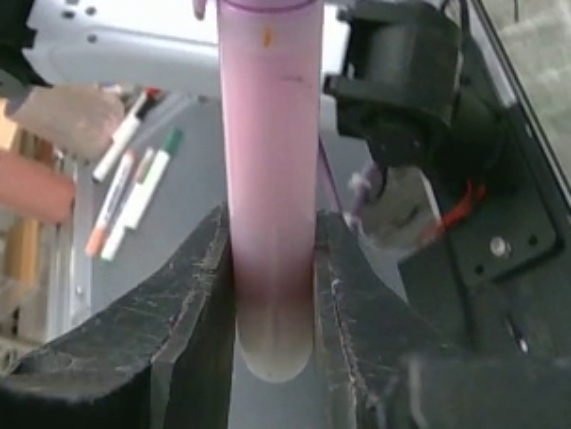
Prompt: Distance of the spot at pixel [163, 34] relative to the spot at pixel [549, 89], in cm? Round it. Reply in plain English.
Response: A straight line from the spot at pixel [549, 89] to the spot at pixel [163, 34] would be 27 cm long.

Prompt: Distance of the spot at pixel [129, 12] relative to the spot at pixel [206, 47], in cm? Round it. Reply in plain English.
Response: A straight line from the spot at pixel [206, 47] to the spot at pixel [129, 12] would be 5 cm long.

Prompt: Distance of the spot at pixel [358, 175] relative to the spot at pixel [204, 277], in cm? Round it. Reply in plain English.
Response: A straight line from the spot at pixel [204, 277] to the spot at pixel [358, 175] would be 49 cm long.

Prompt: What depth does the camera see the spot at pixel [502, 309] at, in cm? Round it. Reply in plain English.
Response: Judging by eye, the spot at pixel [502, 309] is 47 cm from the camera.

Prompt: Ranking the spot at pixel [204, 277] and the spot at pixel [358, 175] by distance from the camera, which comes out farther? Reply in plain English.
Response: Of the pair the spot at pixel [204, 277] and the spot at pixel [358, 175], the one farther out is the spot at pixel [358, 175].

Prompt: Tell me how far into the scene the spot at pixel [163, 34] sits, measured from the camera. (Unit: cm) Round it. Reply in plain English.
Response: In camera coordinates, the spot at pixel [163, 34] has a depth of 43 cm.

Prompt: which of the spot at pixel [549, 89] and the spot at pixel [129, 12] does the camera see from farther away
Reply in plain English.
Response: Measured from the camera, the farther of the spot at pixel [549, 89] and the spot at pixel [129, 12] is the spot at pixel [549, 89].

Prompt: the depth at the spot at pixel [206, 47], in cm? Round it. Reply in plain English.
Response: The distance between the lens and the spot at pixel [206, 47] is 43 cm.

